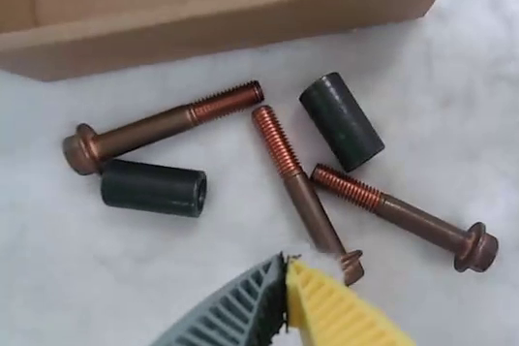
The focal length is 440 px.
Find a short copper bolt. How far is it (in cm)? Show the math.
Pixel: (87, 149)
Endpoints: (64, 154), (239, 110)
Apparent size = √((239 - 64)² + (154 - 110)²) = 180 px
Real size ≈ 6.7 cm
Distance = focal length · real size / apparent size = 440 · 6.7 / 180 = 16.4 cm
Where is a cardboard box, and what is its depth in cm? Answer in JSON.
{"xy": [128, 15], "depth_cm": 13.7}
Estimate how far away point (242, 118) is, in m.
0.180
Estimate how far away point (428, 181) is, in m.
0.183
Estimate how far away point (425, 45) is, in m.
0.185
